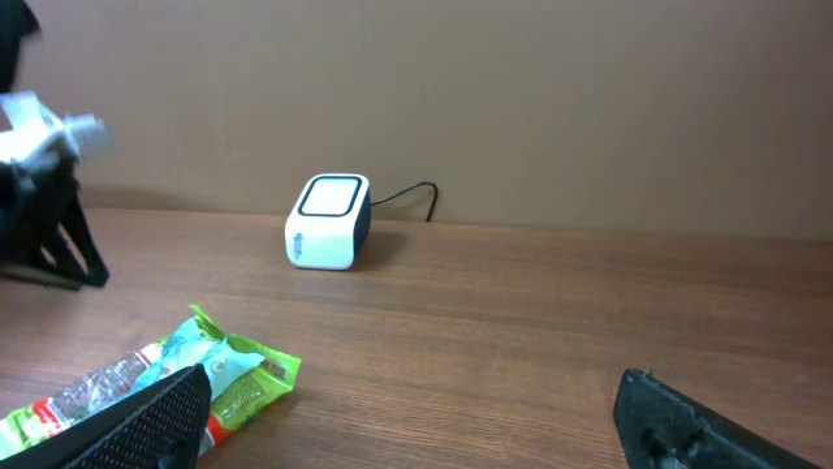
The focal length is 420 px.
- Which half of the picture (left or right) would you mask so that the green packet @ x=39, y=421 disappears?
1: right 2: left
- 2
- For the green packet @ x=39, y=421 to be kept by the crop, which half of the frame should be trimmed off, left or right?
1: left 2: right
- 2
